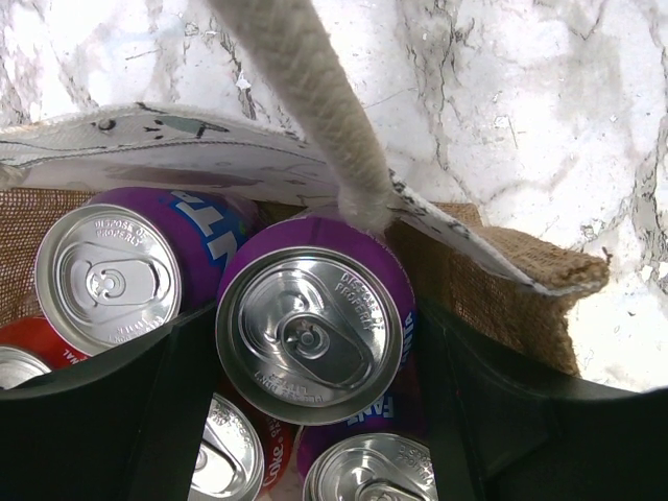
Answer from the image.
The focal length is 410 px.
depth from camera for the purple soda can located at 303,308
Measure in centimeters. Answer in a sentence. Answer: The estimated depth of the purple soda can located at 303,308 from the camera is 11.5 centimetres.
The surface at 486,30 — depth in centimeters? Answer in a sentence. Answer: The surface at 486,30 appears at a camera distance of 22.1 centimetres.
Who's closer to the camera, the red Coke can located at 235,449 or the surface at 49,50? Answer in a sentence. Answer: When the red Coke can located at 235,449 and the surface at 49,50 are compared by distance to the camera, the closer is the red Coke can located at 235,449.
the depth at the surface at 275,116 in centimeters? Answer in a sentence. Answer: Measured from the camera, the surface at 275,116 is 23.9 centimetres away.
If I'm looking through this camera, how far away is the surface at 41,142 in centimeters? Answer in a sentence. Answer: Relative to the camera, the surface at 41,142 sits at a depth of 9.9 centimetres.
